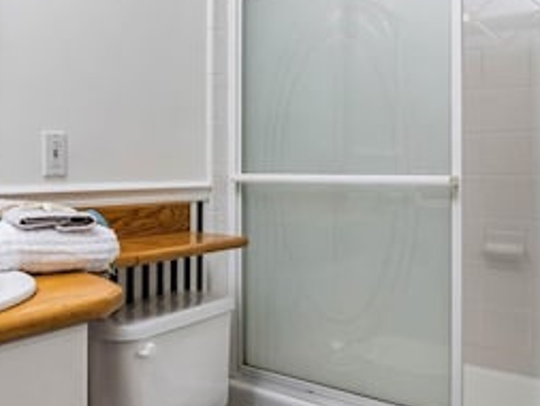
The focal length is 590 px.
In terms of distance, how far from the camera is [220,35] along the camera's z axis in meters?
2.07

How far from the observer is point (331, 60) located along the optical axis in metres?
1.91

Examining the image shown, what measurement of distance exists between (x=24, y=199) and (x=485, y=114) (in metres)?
1.77

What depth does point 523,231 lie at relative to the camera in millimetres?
2382

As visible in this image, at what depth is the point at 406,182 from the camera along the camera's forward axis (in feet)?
5.83

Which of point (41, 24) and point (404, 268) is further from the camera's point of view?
point (404, 268)

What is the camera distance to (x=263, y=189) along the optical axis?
2093 mm

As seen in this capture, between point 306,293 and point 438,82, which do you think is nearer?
point 438,82

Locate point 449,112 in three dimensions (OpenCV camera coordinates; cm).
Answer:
(48, -26, 171)

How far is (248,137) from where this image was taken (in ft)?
6.91

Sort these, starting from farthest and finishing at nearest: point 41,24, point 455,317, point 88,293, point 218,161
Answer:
point 218,161, point 455,317, point 41,24, point 88,293

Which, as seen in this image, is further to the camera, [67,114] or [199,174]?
[199,174]

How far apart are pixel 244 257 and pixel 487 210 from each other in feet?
3.19

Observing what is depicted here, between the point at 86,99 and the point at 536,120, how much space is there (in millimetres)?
1660

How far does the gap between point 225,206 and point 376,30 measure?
0.78 m

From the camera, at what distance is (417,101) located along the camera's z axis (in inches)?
69.4

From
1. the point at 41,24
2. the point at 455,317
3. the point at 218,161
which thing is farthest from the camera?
the point at 218,161

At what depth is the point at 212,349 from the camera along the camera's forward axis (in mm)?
1601

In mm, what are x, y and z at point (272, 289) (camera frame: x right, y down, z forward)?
(-6, 291, 2102)

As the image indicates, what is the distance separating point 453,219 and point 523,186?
764mm

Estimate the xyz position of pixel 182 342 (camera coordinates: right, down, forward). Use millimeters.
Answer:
(-225, 343, 1491)

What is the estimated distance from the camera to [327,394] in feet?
6.44

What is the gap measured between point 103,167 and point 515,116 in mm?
1578
